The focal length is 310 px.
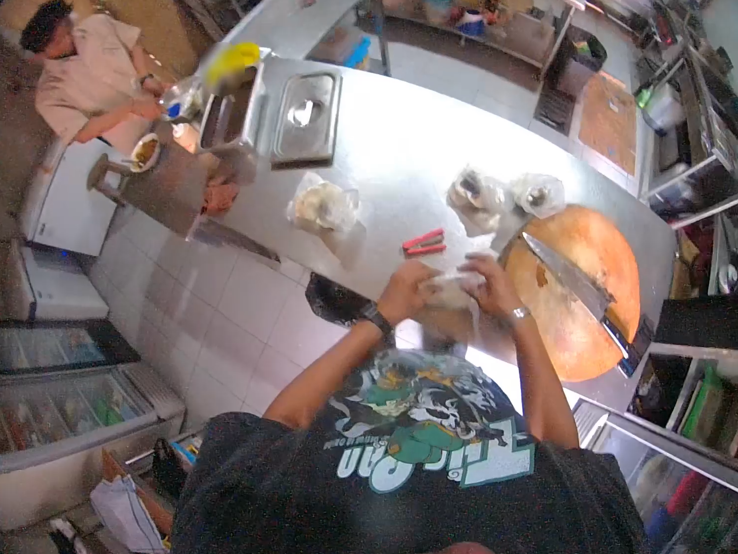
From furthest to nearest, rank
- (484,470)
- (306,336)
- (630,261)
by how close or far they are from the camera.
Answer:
(306,336) → (630,261) → (484,470)

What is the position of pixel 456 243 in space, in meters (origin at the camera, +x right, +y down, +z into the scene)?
(0.199, -0.075, 0.673)

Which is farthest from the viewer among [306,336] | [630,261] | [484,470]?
[306,336]

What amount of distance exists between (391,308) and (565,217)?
1.454ft

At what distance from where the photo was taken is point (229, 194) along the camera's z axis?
0.733 m

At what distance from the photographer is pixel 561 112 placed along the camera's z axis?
1346 mm

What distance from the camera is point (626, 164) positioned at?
4.170ft

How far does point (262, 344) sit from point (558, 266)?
1.374 meters

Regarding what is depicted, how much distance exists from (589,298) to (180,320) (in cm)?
195.7

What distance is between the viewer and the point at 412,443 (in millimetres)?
268

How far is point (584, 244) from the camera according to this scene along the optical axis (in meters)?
0.546

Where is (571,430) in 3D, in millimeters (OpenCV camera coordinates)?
(324, 249, 364)

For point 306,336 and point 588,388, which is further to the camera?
point 306,336

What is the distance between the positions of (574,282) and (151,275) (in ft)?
6.961

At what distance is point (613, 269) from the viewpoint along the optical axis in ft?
1.726

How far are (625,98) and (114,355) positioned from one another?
13.068ft

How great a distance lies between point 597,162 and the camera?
1314mm

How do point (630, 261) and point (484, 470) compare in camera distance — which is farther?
point (630, 261)

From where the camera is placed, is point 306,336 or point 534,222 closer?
point 534,222

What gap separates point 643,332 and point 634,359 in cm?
7.6

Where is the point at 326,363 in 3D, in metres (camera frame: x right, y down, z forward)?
(-0.069, 0.140, 0.475)

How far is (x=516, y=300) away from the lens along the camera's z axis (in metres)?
0.475

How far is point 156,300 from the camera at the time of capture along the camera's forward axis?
1.603m
